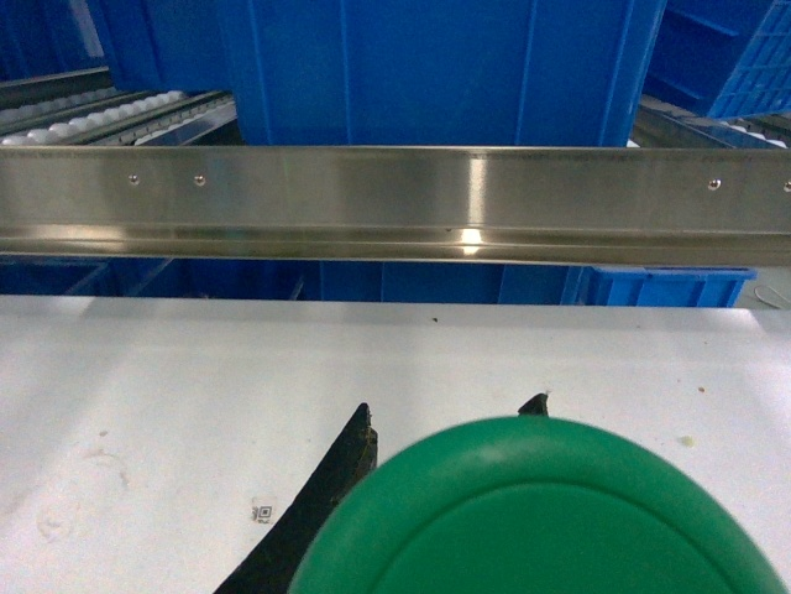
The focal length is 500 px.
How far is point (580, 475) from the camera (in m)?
0.07
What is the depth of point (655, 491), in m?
0.07
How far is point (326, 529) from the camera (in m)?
0.07
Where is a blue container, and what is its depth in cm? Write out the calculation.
Pixel: (328, 71)
Edge pixels: (231, 73), (644, 73)
Apparent span = 644 - 231 = 413 px
Actual span ≈ 31.1 cm
Distance = focal length × actual span / apparent span = 500 × 31.1 / 413 = 37.7 cm
